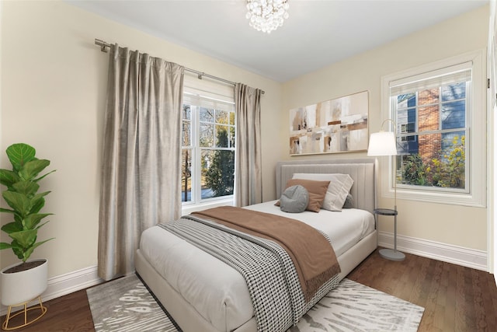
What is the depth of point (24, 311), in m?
1.604
